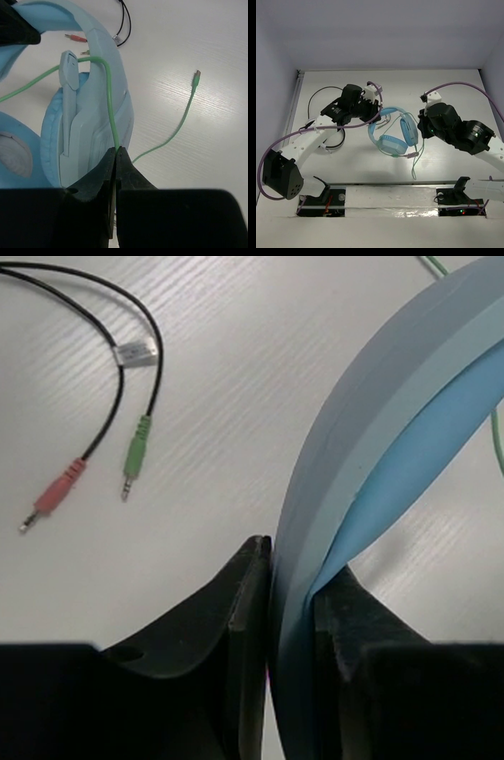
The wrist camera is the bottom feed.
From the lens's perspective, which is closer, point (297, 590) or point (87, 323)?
point (297, 590)

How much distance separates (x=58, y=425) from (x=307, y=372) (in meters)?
0.147

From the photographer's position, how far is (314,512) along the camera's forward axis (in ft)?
0.341

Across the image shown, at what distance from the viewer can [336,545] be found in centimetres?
10.7

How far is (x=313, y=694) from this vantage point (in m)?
0.111

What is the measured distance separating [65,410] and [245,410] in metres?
0.100

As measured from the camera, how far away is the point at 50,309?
0.313 m

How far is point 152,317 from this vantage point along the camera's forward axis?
32.4 cm

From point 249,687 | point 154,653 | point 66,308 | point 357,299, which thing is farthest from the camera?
point 357,299

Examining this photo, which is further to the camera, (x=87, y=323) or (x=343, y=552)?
(x=87, y=323)

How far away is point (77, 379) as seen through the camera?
31.6 cm

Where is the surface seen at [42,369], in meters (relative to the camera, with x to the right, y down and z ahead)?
(-0.113, -0.075, 0.312)

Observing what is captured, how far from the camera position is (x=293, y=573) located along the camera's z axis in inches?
4.21

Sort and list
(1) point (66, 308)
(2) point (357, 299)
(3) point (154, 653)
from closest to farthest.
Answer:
(3) point (154, 653) < (1) point (66, 308) < (2) point (357, 299)

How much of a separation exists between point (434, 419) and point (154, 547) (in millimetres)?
243

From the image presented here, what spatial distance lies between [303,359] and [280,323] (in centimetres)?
2.6

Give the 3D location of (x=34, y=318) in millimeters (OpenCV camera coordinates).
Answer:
(-117, -103, 311)

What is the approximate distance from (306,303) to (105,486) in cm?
16.3

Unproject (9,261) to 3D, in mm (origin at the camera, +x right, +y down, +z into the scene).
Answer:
(-129, -132, 308)

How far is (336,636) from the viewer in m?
0.081

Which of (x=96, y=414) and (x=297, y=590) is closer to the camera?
(x=297, y=590)

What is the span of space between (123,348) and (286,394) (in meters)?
0.097

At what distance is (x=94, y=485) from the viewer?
0.319 metres
